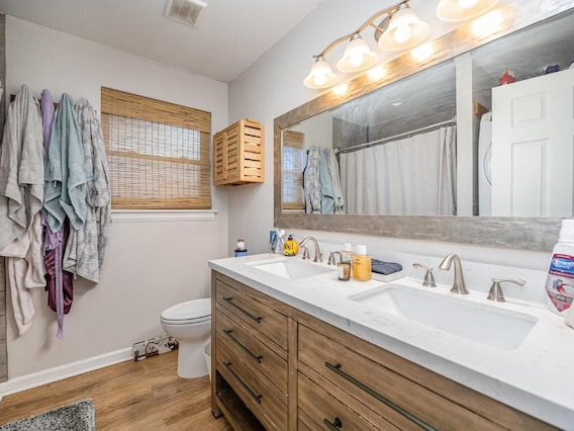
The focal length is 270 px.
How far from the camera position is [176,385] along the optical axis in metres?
1.82

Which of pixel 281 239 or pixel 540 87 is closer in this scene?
pixel 540 87

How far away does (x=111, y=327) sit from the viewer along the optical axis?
2090 mm

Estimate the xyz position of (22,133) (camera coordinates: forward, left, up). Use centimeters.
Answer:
(168, 170, 53)

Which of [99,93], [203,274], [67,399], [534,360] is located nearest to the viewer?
[534,360]

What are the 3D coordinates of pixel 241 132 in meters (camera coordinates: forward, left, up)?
(2.02, 0.35, 0.63)

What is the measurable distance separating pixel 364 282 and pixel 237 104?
6.81ft

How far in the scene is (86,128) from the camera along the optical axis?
188 cm

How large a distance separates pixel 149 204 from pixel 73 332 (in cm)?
108

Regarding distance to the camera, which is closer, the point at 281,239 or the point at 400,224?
the point at 400,224

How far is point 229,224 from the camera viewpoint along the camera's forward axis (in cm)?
265

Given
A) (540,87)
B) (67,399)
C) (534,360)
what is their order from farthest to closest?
(67,399), (540,87), (534,360)

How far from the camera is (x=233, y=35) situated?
1.93m

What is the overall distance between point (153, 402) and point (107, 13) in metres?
2.49

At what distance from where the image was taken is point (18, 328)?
5.67 feet

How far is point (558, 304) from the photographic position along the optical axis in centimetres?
74

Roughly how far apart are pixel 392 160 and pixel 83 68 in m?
2.30

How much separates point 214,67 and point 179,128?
0.62 m

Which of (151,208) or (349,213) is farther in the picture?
(151,208)

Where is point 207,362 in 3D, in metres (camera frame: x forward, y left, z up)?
(1.82, 0.54, -1.01)

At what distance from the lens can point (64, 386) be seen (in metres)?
1.81

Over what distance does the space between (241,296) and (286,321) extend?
346mm

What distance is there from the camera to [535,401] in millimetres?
422
